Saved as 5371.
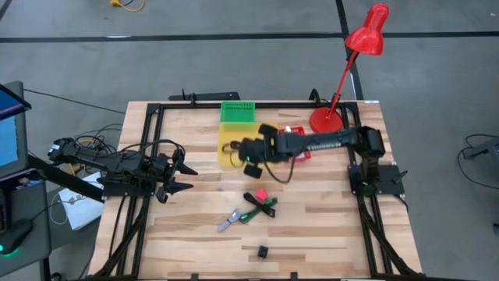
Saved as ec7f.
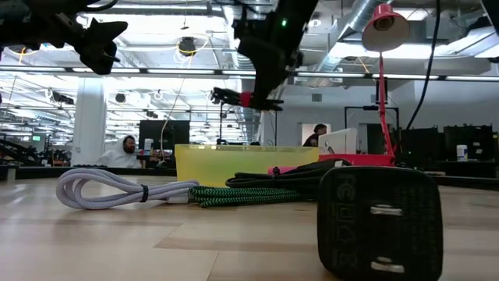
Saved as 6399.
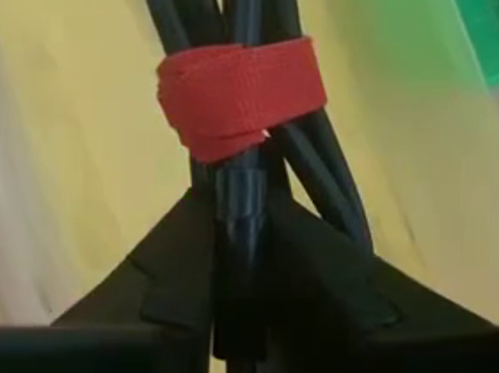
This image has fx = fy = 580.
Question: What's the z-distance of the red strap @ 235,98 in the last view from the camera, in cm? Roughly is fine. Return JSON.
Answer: {"result_cm": 8}

